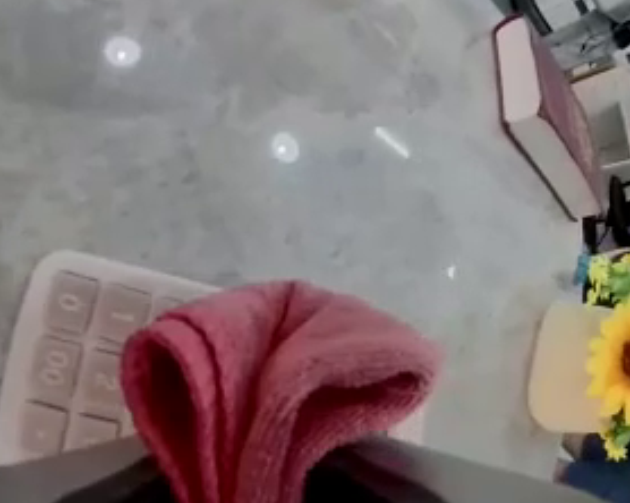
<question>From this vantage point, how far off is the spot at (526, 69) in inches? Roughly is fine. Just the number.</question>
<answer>12</answer>
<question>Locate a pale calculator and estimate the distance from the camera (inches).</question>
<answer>(71, 352), 4 in</answer>
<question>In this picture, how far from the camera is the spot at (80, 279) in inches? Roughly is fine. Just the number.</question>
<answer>4</answer>
